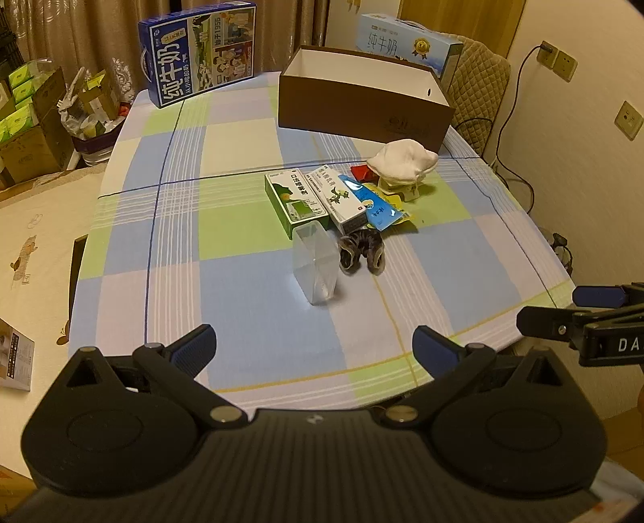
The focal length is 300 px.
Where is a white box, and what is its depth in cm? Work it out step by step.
Pixel: (341, 201)
Opposite edges: (324, 206), (350, 190)
Size in the image = √((350 - 324)² + (206 - 190)²) = 31 px
Actual size ≈ 4.1 cm
Distance from the camera = focal length × actual size / size in the image = 300 × 4.1 / 31 = 39.7 cm
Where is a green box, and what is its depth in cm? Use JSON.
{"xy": [292, 201], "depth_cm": 41.4}
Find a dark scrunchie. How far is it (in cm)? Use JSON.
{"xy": [360, 251], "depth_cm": 40.0}
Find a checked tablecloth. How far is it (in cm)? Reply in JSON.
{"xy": [249, 305], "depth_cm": 34.6}
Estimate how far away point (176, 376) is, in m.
0.073
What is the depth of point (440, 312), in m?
0.360
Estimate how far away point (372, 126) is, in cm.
55.2
